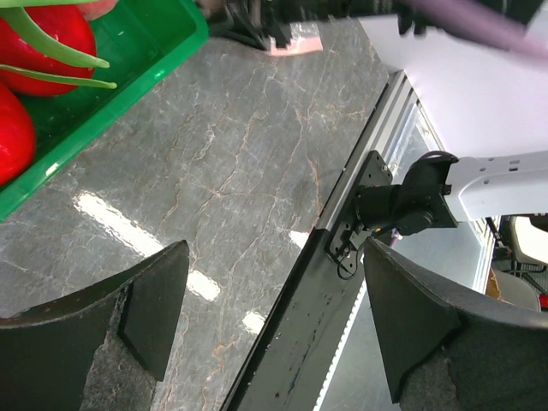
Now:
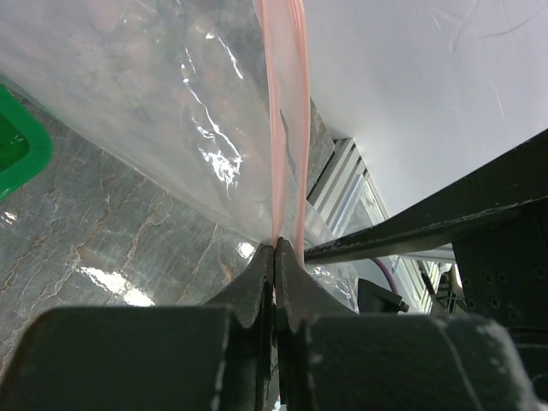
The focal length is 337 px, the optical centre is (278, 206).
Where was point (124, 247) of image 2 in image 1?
[240, 132]
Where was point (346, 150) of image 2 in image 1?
[398, 81]
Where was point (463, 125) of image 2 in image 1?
hidden
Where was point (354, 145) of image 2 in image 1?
[405, 76]
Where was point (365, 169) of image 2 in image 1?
[417, 99]
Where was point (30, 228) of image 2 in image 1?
[183, 107]
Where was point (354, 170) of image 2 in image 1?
[408, 100]
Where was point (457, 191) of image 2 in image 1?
moved
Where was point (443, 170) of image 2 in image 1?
[493, 85]
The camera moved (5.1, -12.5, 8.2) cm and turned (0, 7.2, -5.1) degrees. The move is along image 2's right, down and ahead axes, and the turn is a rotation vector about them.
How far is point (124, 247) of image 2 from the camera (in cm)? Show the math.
Same point in image 1: (240, 132)
Lens distortion: small
With the camera's turn undone = (240, 132) rotated by (0, -7.2, 5.1) degrees = (203, 125)
Parallax in y = 125 - 247 = -122 px
Pixels from centre = 125 - 206 = -81 px
Depth = (focal length * move down - pixels from centre * move ahead) / parallax = (337 * (-12.5) - (-81) * 8.2) / (-122) = (-4212.5 - (-664.2)) / (-122) = -3548.3 / (-122) = 29.1 cm
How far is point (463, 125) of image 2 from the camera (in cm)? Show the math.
Same point in image 1: hidden, so can't triangulate
Estimated depth: about 47.6 cm
